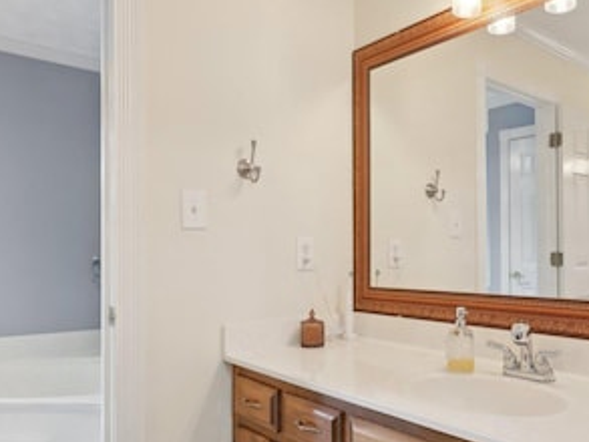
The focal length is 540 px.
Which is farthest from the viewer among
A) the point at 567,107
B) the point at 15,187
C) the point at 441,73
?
the point at 15,187

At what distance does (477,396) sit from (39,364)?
2945mm

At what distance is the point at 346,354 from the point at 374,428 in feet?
1.95

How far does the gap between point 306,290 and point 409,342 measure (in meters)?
0.46

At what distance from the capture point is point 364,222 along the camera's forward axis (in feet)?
7.32

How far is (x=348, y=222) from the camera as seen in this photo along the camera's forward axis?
2292 mm

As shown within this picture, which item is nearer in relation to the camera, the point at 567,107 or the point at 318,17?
the point at 567,107

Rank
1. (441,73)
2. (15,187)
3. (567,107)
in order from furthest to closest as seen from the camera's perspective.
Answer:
(15,187) > (441,73) > (567,107)

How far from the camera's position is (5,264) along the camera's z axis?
376 cm

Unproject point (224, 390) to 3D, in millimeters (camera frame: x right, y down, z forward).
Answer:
(-231, 606, 1980)

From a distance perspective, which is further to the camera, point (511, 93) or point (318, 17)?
point (318, 17)

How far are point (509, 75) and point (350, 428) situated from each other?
1202 millimetres

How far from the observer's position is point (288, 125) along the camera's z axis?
2.17 m

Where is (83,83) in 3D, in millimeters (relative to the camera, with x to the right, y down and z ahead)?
(-1327, -889, 4076)

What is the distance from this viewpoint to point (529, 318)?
154 cm

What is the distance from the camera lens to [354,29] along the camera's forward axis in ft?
7.69

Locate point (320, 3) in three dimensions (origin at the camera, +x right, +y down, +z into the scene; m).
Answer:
(0.13, -0.87, 2.28)

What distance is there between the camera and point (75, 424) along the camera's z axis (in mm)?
2708

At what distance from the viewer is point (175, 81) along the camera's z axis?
6.42ft

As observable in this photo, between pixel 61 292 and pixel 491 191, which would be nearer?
pixel 491 191

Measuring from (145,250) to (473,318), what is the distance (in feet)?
3.55

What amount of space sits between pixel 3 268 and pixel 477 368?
3158 millimetres

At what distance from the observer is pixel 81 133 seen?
13.2 ft
